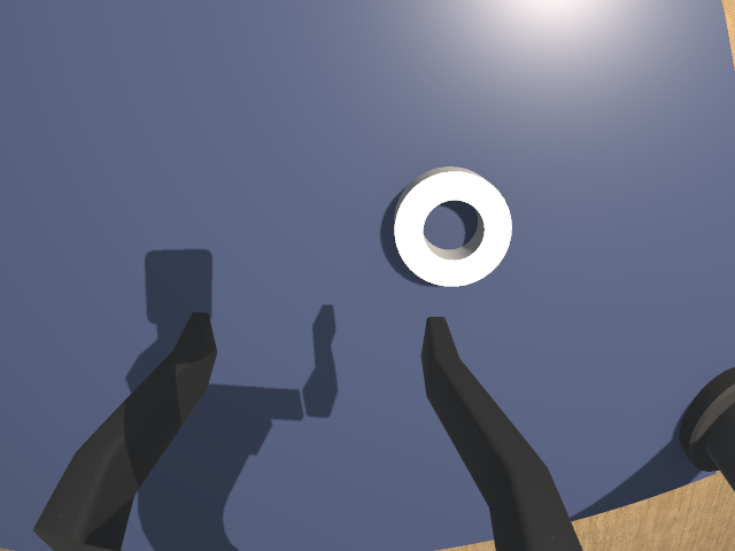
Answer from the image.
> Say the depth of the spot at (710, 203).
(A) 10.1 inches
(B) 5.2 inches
A
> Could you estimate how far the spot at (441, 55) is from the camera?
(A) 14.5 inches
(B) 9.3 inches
B
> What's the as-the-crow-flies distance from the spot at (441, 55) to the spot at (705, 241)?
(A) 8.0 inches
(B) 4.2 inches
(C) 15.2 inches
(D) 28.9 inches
A
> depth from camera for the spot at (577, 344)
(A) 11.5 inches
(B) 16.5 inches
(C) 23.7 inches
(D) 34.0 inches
A
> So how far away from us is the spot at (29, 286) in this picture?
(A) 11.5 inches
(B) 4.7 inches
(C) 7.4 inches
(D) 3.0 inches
A
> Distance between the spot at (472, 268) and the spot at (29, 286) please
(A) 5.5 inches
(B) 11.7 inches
B
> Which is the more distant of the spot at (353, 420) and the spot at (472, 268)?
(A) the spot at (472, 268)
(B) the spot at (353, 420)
B
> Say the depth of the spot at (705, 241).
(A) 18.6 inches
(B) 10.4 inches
B
